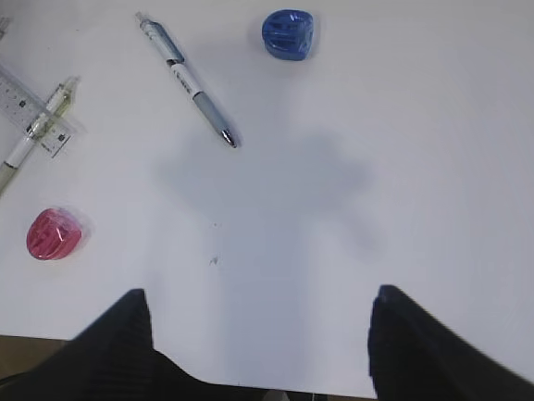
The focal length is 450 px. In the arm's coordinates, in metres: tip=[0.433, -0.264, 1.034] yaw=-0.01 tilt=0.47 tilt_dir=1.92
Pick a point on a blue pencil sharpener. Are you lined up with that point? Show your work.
Blue pencil sharpener: pixel (288, 30)
Where the gripper would land: (305, 238)
Offset right in the image: about -0.014 m
Offset up in the image: about 0.170 m
Image right, in the arm's axes = (cos(yaw), sin(yaw)) = (cos(-0.01), sin(-0.01)) = (1.000, -0.010)
Image up, in the arm's axes = (-sin(yaw), cos(yaw)) = (0.010, 1.000)
Move = offset right * image right + offset up * image up = -0.014 * (1.000, -0.010) + 0.170 * (0.010, 1.000) = (-0.012, 0.170) m
Goal = tip + move = (0.433, -0.264) + (-0.012, 0.170) = (0.421, -0.094) m
Length of the move = sqrt((-0.012)^2 + 0.170^2) = 0.170 m
Lined up (within 0.02 m)? 0.170 >= 0.02, so no
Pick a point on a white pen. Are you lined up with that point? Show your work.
White pen: pixel (59, 101)
Where the gripper would land: (305, 238)
Offset right in the image: about -0.216 m
Offset up in the image: about 0.120 m
Image right, in the arm's axes = (cos(yaw), sin(yaw)) = (cos(-0.01), sin(-0.01)) = (1.000, -0.010)
Image up, in the arm's axes = (-sin(yaw), cos(yaw)) = (0.010, 1.000)
Move = offset right * image right + offset up * image up = -0.216 * (1.000, -0.010) + 0.120 * (0.010, 1.000) = (-0.215, 0.122) m
Goal = tip + move = (0.433, -0.264) + (-0.215, 0.122) = (0.218, -0.142) m
Length of the move = sqrt((-0.215)^2 + 0.122^2) = 0.247 m
Lined up (within 0.02 m)? 0.247 >= 0.02, so no
